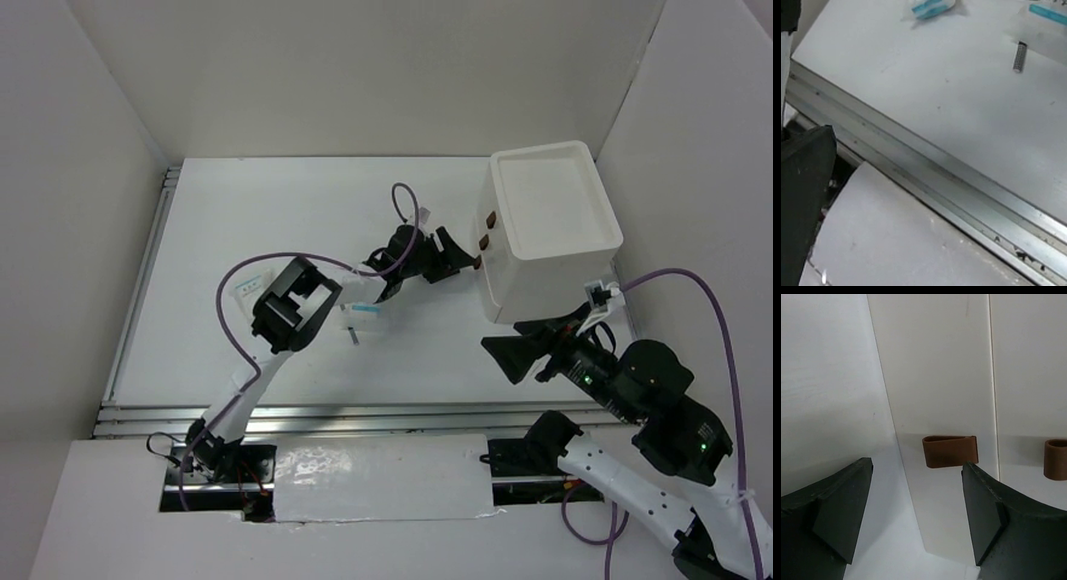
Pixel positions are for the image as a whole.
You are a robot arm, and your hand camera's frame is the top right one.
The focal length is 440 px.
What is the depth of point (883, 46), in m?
0.707
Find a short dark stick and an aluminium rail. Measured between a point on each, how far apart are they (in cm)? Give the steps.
Short dark stick: pixel (1019, 57), depth ≈ 55.1 cm
Aluminium rail: pixel (975, 180), depth ≈ 51.1 cm
Offset in the image plane ≈ 15.5 cm
Depth offset = 55.1 - 51.1 = 4.0 cm
Total distance = sqrt(offset in the image plane^2 + depth offset^2) = sqrt(15.5^2 + 4.0^2) = 16.0 cm
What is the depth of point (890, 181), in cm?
56.5
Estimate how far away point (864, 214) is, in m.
0.558
